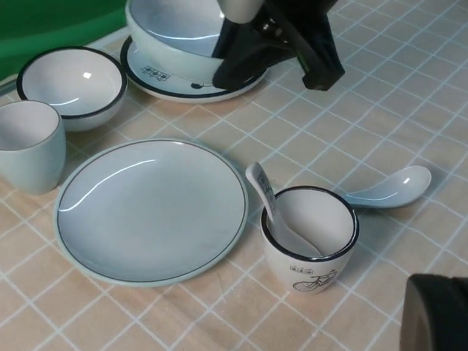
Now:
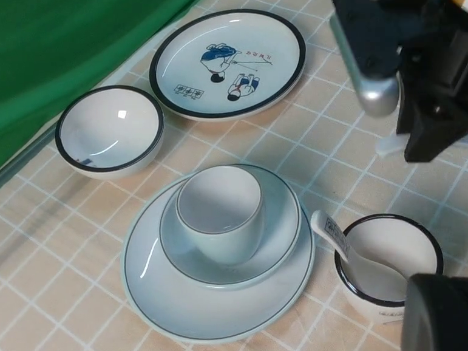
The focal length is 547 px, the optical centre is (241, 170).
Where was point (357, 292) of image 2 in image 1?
[274, 243]
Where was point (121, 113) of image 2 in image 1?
[86, 75]
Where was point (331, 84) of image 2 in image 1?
[289, 91]
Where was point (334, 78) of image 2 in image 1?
[292, 87]
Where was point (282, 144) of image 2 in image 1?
[233, 133]
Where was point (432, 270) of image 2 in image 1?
[345, 242]
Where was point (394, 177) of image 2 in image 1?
[330, 175]
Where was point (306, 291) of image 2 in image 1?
[229, 257]
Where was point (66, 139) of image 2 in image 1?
[27, 86]
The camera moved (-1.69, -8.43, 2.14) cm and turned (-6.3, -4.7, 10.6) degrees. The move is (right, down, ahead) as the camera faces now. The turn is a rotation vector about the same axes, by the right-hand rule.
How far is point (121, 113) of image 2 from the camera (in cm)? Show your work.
Same point in image 1: (86, 75)
Lens distortion: small
Corrected for the turn = (86, 75) rotated by (6.3, 4.7, -10.6) degrees = (110, 41)
Disparity in y = 41 − 113 = -72 px
Pixels from centre = 41 − 170 = -129 px
Depth = (focal length × move down − pixels from centre × move ahead) / disparity = (547 × (-8.43) − (-129) × 2.14) / (-72) = (-4611.21 − (-276.06)) / (-72) = -4335.15 / (-72) = 60.2 cm
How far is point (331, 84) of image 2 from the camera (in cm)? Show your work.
Same point in image 1: (289, 91)
Lens distortion: small
Corrected for the turn = (289, 91) rotated by (6.3, 4.7, -10.6) degrees = (314, 16)
Disparity in y = 16 − 84 = -68 px
Pixels from centre = 16 − 170 = -154 px
Depth = (focal length × move down − pixels from centre × move ahead) / disparity = (547 × (-8.43) − (-154) × 2.14) / (-68) = (-4611.21 − (-329.56)) / (-68) = -4281.65 / (-68) = 63.0 cm
